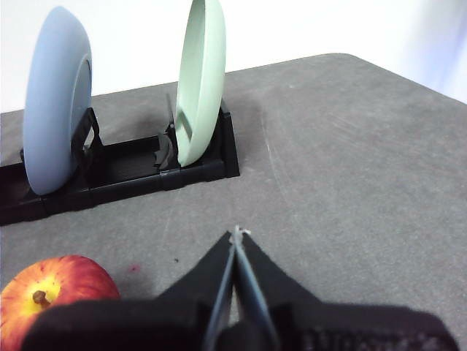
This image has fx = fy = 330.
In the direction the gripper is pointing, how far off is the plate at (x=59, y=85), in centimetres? Approx. 18.3 centimetres
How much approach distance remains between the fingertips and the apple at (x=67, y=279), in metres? Approx. 0.047 metres
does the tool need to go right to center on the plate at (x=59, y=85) No
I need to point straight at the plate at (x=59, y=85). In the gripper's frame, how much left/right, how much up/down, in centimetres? Left by 15.7 centimetres, then up by 4.0 centimetres
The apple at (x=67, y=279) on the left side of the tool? Yes
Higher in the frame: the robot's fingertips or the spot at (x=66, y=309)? The robot's fingertips
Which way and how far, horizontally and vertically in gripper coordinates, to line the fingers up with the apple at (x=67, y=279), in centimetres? Left by 10.3 centimetres, then down by 5.8 centimetres
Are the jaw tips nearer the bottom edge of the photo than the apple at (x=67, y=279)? No
